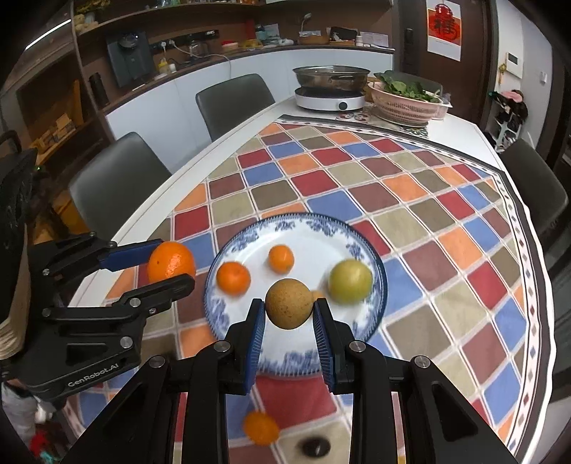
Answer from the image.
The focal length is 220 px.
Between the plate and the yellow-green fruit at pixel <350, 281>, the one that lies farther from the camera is the plate.
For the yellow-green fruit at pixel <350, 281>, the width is 0.048 m.
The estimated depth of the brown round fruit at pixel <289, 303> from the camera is 0.112 m.
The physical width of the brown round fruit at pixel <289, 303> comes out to 0.027 m.
